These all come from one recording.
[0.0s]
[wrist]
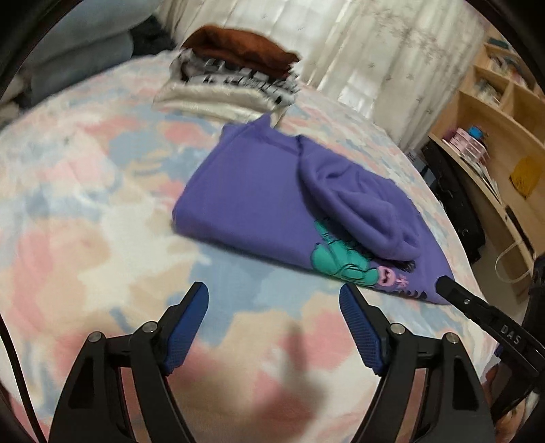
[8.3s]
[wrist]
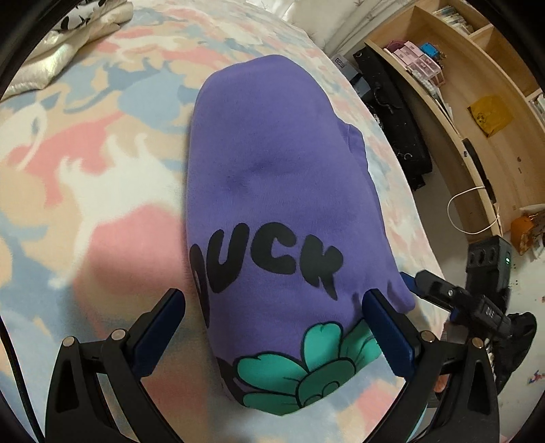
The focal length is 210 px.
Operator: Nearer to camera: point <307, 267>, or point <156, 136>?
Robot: Between point <156, 136> and point <307, 267>, the nearer to the camera turns out to be point <307, 267>.
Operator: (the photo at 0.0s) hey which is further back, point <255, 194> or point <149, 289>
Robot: Given point <255, 194> and point <149, 289>, the farther one from the lens is point <255, 194>.
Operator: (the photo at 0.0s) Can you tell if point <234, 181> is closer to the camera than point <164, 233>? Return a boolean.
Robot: False
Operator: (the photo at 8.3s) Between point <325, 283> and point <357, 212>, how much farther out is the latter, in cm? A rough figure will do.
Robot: Depth-wise, point <357, 212> exceeds point <325, 283> by 2 cm.
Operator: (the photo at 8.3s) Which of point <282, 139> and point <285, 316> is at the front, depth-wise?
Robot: Of point <282, 139> and point <285, 316>, the lower depth value goes to point <285, 316>.
